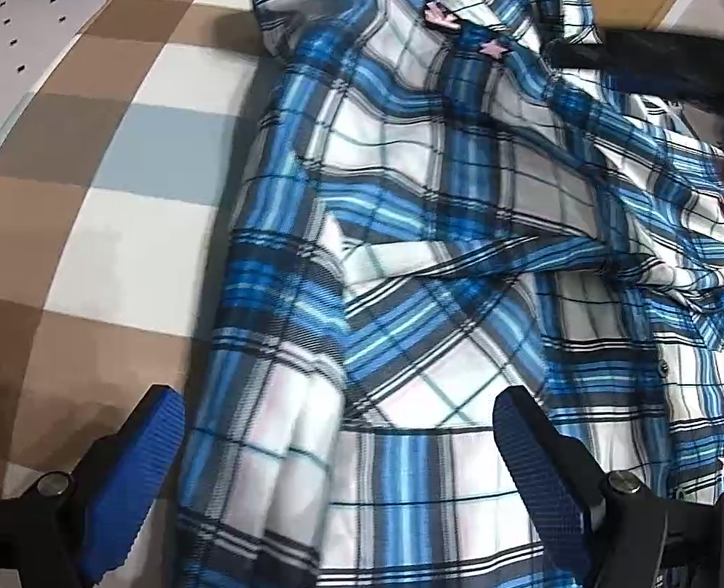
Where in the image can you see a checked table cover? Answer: (61,185)
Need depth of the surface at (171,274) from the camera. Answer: Approx. 16.5 centimeters
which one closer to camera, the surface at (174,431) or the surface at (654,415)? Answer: The surface at (174,431)
